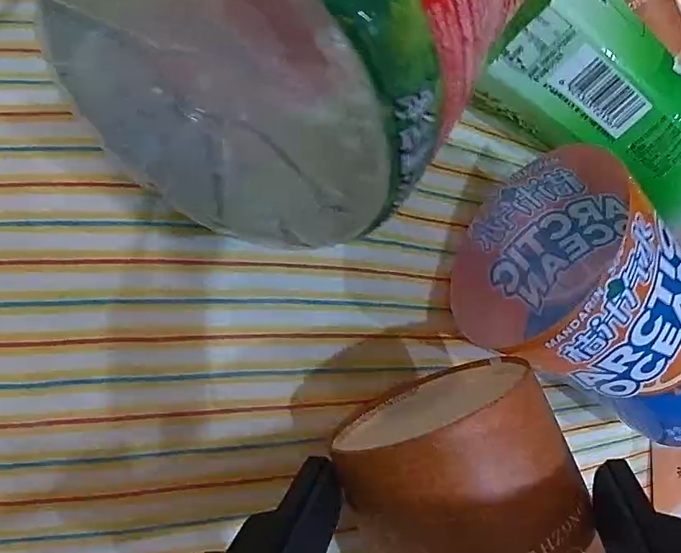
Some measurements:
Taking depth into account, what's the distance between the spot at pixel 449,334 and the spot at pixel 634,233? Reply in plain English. From the spot at pixel 449,334 to the spot at pixel 634,233 it is 6.9 centimetres.
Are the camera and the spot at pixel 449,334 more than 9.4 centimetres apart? Yes
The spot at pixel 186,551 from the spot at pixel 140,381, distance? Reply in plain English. From the spot at pixel 186,551 to the spot at pixel 140,381 it is 4.7 centimetres.
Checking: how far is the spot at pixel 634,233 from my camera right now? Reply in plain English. Looking through the camera, the spot at pixel 634,233 is about 12.2 centimetres away.
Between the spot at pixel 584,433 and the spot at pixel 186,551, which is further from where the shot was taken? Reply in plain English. Between the spot at pixel 186,551 and the spot at pixel 584,433, the object deeper in the scene is the spot at pixel 584,433.
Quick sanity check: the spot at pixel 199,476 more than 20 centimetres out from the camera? No
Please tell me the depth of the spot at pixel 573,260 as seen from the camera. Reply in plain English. The image puts the spot at pixel 573,260 at a depth of 13.2 centimetres.
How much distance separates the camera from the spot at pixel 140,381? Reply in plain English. The spot at pixel 140,381 lies at roughly 12.2 centimetres from the camera.
